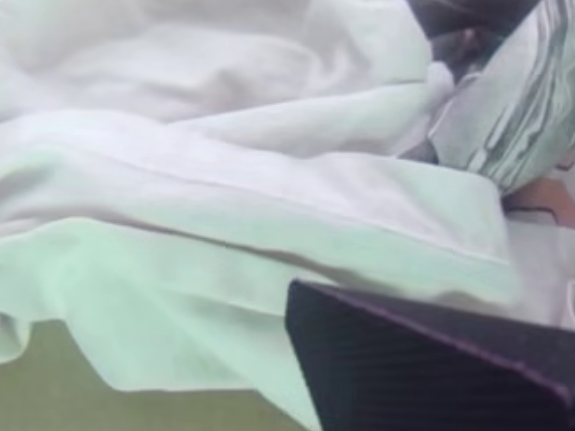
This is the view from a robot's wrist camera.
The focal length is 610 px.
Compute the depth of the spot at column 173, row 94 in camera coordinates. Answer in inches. 8.0 inches or so.
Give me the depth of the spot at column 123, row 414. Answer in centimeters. 24.2 centimeters or so.
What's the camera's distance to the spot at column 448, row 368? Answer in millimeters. It's 73 millimeters away.
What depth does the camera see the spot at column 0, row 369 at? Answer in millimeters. Around 228 millimeters.
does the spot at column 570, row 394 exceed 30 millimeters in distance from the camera Yes
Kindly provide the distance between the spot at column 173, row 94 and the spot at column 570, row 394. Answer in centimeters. The distance is about 17.3 centimeters.
